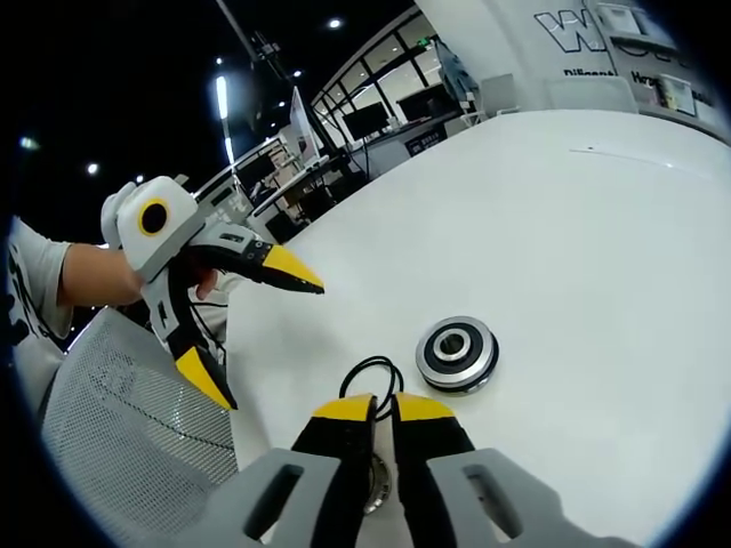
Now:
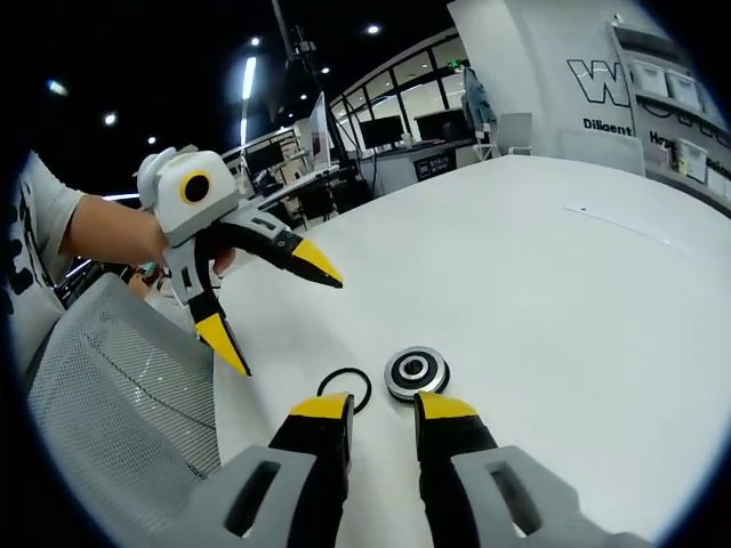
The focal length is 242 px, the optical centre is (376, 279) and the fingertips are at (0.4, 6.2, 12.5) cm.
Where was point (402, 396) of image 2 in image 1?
[440, 384]
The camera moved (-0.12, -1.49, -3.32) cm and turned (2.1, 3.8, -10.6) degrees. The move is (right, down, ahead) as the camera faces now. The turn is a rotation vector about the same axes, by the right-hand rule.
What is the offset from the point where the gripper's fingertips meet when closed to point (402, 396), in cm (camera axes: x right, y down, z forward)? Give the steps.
Match in image 1: (440, 384)
Lens distortion: small
Corrected for the turn = (440, 384) rotated by (-2.1, -3.8, 10.6) degrees = (403, 402)
Disparity in y = 402 − 396 = 6 px, too small to triangulate
Depth ≈ 14.0 cm
Right of the camera ≈ 1.6 cm
Down from the camera ≈ 7.4 cm
From the fingertips = (right, down, depth) − fingertips = (1.6, 7.4, 14.0) − (0.4, 6.2, 12.5) = (1.2, 1.2, 1.5) cm
Would closing now pinch that exact spot? maybe
